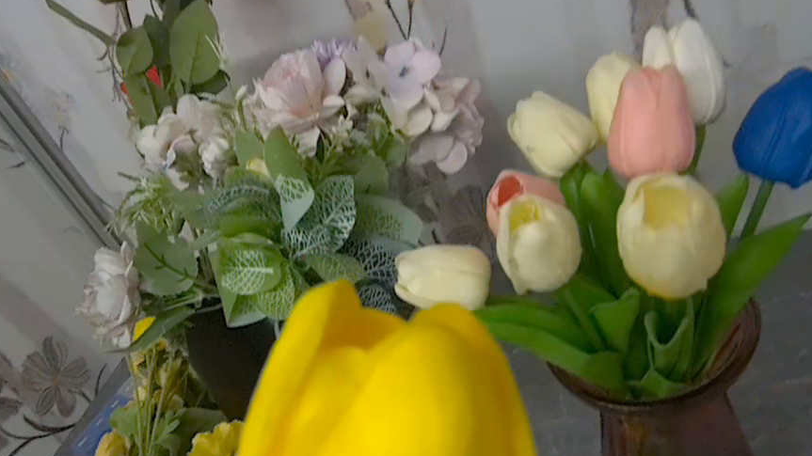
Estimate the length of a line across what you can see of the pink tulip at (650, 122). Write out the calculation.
Physical size ≈ 3.2 cm
Edges: (611, 125), (692, 120)
Apparent size = √((692 − 611)² + (125 − 120)²) = 81 px
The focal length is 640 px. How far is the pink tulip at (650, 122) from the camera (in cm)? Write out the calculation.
Depth = focal length × physical size ÷ apparent size = 640 × 3.2 ÷ 81 = 25.3 cm
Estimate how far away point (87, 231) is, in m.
1.000
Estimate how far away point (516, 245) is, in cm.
24.4
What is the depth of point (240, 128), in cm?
39.4
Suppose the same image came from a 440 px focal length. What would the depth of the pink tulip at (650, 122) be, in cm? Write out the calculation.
Depth = focal length × physical size ÷ apparent size = 440 × 3.2 ÷ 81 = 17.4 cm
